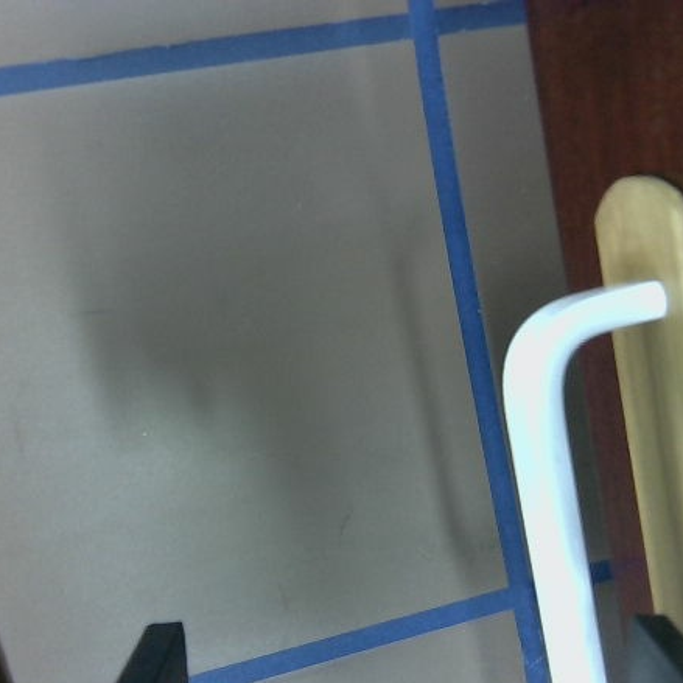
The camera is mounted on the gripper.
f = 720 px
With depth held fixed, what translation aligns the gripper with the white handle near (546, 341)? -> right 0.026 m / up 0.066 m
